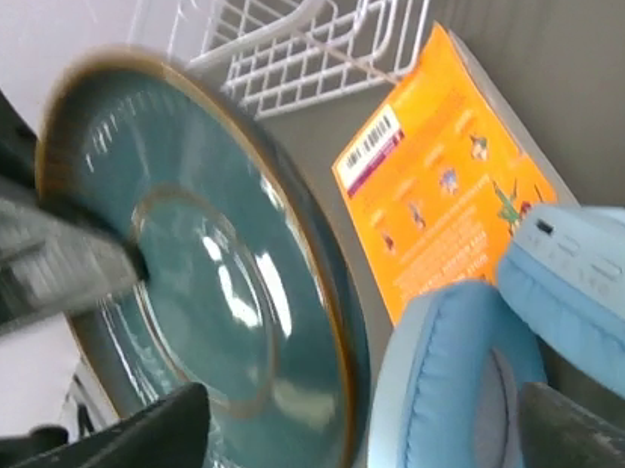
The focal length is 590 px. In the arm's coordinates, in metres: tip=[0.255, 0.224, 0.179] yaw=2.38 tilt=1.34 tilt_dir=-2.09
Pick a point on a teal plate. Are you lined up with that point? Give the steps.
Teal plate: pixel (245, 310)
Spot straight below the gripper: (362, 394)
Gap right in the image ≈ -0.030 m
Gap up in the image ≈ 0.026 m
Image right, in the arm's axes = (cos(yaw), sin(yaw)) = (cos(2.38), sin(2.38)) = (-0.724, 0.690)
Image up, in the arm's axes = (-sin(yaw), cos(yaw)) = (-0.690, -0.724)
Move = gap right × image right + gap up × image up = -0.030 × (-0.724, 0.690) + 0.026 × (-0.690, -0.724) = (0.004, -0.040) m
Target = tip + move = (0.255, 0.224) + (0.004, -0.040) = (0.259, 0.184) m
Distance to move = √(0.004² + (-0.040)²) = 0.040 m
Lined up (within 0.02 m)? 0.040 ≥ 0.02, so no
